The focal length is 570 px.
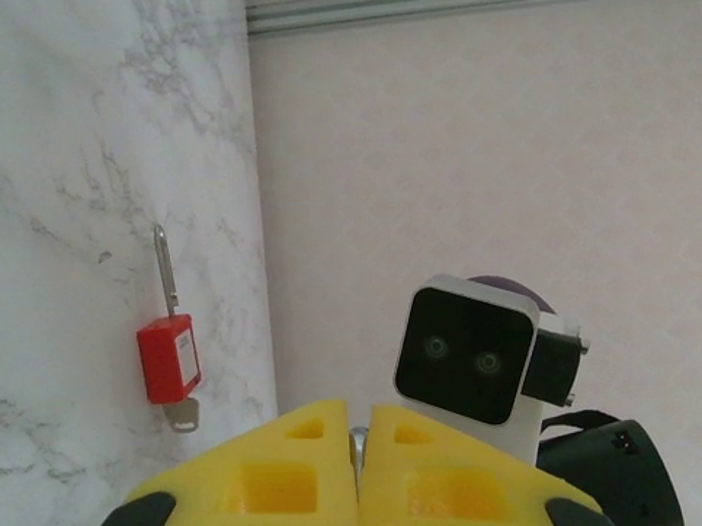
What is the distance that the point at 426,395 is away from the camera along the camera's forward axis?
19.5 cm

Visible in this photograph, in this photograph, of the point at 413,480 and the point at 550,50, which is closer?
the point at 413,480

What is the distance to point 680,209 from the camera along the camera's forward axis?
748 mm

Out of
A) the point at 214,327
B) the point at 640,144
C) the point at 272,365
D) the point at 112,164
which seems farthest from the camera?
the point at 640,144

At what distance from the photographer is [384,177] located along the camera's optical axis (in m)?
0.776

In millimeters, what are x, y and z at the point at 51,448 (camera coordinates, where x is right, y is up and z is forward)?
(-125, -78, 238)

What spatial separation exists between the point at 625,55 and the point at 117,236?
73.1 cm

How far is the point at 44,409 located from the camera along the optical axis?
236 millimetres

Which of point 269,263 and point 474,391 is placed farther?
point 269,263

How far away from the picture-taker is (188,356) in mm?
352

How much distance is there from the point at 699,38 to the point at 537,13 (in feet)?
0.730

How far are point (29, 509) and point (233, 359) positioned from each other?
0.309 meters

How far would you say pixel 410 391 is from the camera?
0.197 metres

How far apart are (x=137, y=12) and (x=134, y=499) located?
0.388m

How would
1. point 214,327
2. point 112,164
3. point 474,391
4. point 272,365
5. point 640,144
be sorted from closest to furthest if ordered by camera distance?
point 474,391 → point 112,164 → point 214,327 → point 272,365 → point 640,144

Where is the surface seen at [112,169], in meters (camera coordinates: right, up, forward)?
(-0.135, 0.053, 0.321)

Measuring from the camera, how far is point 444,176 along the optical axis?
771mm

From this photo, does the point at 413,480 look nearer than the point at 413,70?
Yes

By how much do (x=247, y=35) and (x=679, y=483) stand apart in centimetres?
83.0

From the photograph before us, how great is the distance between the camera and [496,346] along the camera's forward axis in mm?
187

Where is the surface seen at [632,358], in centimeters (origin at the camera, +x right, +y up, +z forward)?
(36.8, -12.4, 73.8)

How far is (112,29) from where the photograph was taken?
33.7 centimetres

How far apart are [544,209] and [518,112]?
0.139 m
